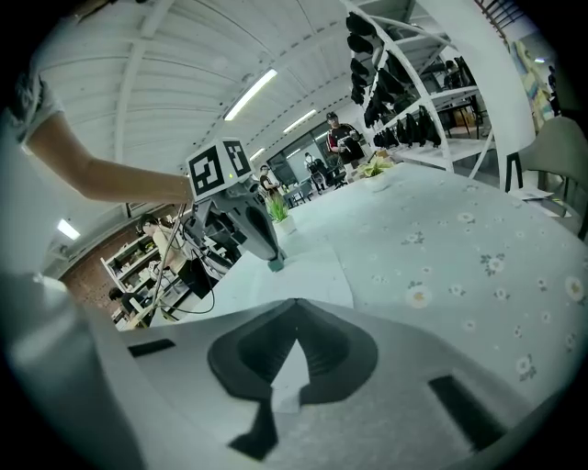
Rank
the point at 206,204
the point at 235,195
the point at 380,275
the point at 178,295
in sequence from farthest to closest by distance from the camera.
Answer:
the point at 178,295 > the point at 235,195 > the point at 206,204 > the point at 380,275

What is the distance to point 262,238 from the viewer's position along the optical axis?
8.33 inches

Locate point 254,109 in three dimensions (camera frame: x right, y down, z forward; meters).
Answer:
(-1.027, -2.941, 2.663)

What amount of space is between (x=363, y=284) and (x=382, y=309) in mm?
37

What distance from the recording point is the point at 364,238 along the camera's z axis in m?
0.199

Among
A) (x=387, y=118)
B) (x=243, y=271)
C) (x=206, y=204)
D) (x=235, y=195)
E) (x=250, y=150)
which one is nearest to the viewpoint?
(x=206, y=204)

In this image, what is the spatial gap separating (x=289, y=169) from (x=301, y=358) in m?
5.710

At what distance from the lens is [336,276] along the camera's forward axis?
0.530 ft

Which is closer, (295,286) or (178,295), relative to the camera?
(295,286)

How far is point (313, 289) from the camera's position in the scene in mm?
162

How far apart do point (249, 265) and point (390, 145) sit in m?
2.151

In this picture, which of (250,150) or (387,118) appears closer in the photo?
(387,118)

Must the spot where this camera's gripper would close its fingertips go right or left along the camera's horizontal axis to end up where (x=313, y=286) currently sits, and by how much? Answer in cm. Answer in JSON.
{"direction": "right", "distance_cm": 2.9}

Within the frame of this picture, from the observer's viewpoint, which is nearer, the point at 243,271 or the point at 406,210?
the point at 406,210

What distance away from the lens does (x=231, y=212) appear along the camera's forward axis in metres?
0.178

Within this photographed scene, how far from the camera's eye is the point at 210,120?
7.086 feet

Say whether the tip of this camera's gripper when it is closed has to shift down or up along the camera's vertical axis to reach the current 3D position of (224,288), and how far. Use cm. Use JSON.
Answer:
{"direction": "down", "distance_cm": 9.1}

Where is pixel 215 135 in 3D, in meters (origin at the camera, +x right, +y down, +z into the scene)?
(-1.824, -2.142, 2.502)

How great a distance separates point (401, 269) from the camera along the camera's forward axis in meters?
0.117

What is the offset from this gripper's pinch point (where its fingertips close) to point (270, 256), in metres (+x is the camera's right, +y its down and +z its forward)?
(-0.034, -0.010, 0.111)

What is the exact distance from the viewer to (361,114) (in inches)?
156.24

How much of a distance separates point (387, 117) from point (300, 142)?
3.927 meters

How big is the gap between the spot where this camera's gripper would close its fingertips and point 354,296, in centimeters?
6.8

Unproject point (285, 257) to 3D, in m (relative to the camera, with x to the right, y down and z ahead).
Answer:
(-0.022, 0.056, 0.275)

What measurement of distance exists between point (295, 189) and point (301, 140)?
2.857m

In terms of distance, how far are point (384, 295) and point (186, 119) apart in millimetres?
3335

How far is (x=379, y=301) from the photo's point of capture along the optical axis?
0.339ft
